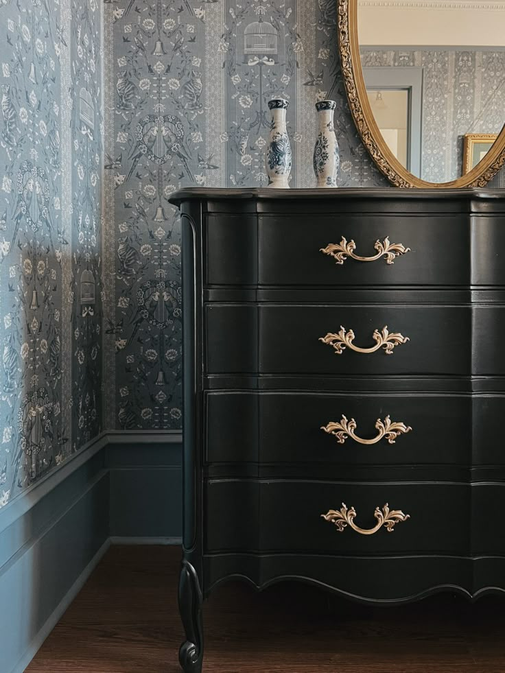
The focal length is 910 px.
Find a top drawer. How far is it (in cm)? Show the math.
Location: (338, 248)
Opposite edges: (206, 248), (470, 252)
Size in the image = √((470 − 206)² + (252 − 248)²) = 264 px
Real size ≈ 44.9 cm
Distance from the camera = focal length × real size / size in the image = 910 × 44.9 / 264 = 154.8 cm
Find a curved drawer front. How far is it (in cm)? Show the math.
Location: (337, 429)
Opposite edges: (208, 427), (492, 435)
Size in the image = √((492 − 208)² + (435 − 427)²) = 284 px
Real size ≈ 48.9 cm
Distance from the camera = focal length × real size / size in the image = 910 × 48.9 / 284 = 156.7 cm
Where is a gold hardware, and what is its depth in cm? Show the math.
Location: (351, 246)
Opposite edges: (319, 251), (409, 250)
Size in the image = √((409 − 319)² + (251 − 250)²) = 90 px
Real size ≈ 15.4 cm
Distance from the camera = focal length × real size / size in the image = 910 × 15.4 / 90 = 155.7 cm
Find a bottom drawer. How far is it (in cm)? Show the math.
Location: (357, 534)
Opposite edges: (204, 514), (470, 518)
Size in the image = √((470 − 204)² + (518 − 514)²) = 266 px
Real size ≈ 45.9 cm
Distance from the camera = focal length × real size / size in the image = 910 × 45.9 / 266 = 157.0 cm
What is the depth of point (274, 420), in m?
1.566
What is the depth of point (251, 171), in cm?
212.2
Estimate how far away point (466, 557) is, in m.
1.570
